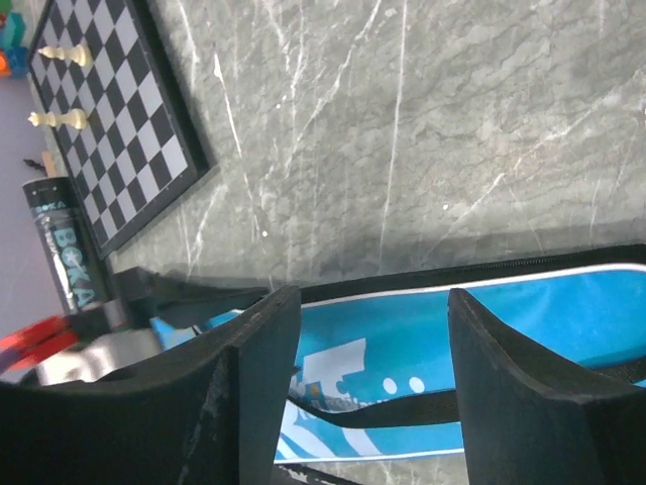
To reach the black strap at column 430, row 408, the hand has to go right.
The remaining forward travel before the fingers are even with the black strap at column 430, row 408 is 0.022 m.
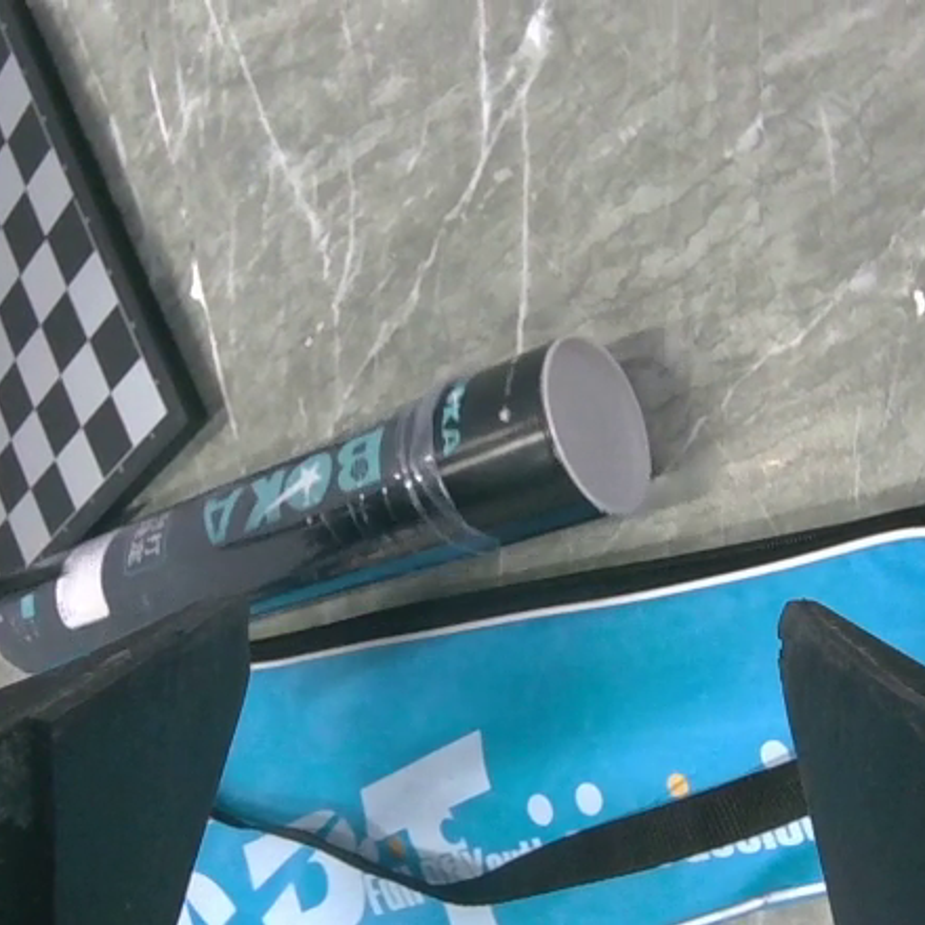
To reach the black strap at column 753, row 804, the hand has to go right.
The remaining forward travel before the fingers are even with the blue bag at column 511, row 804 is 0.059 m.
